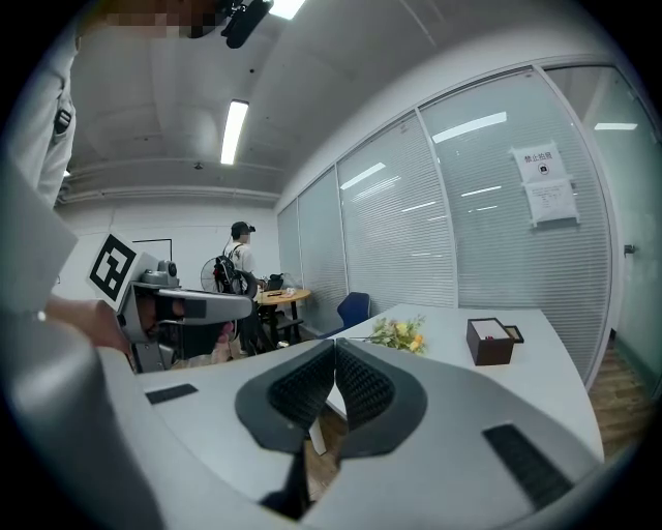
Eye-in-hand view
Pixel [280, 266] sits 11.5ft from the camera.
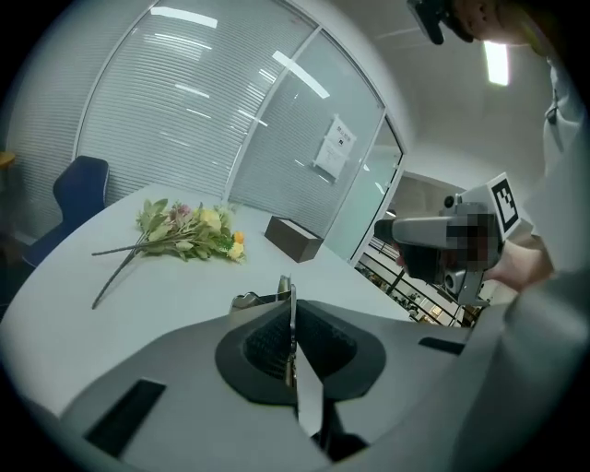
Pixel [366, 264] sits 8.1ft from the camera.
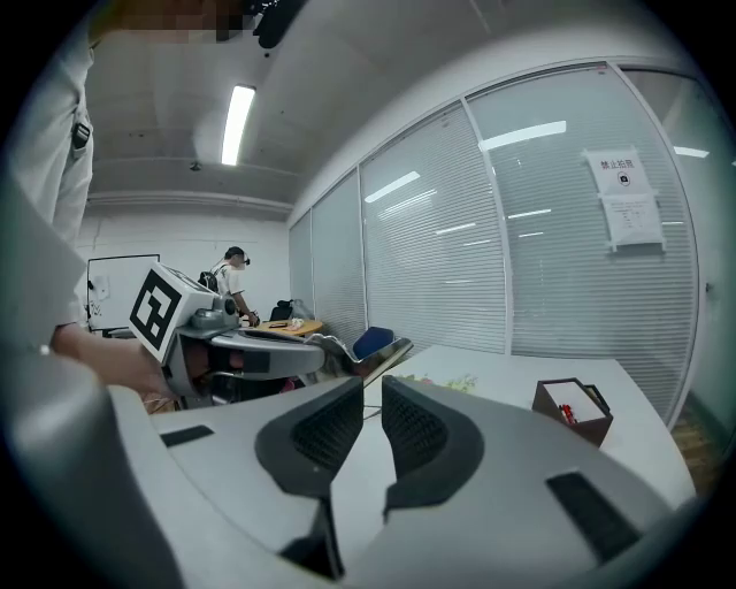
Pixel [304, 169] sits 8.4ft from the camera.
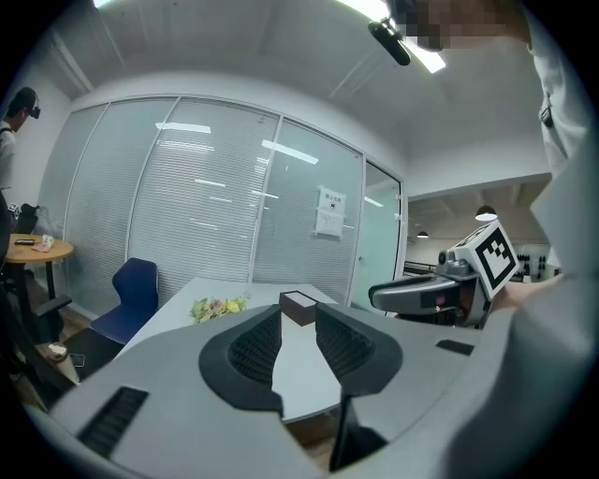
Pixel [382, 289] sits 0.5ft from the camera.
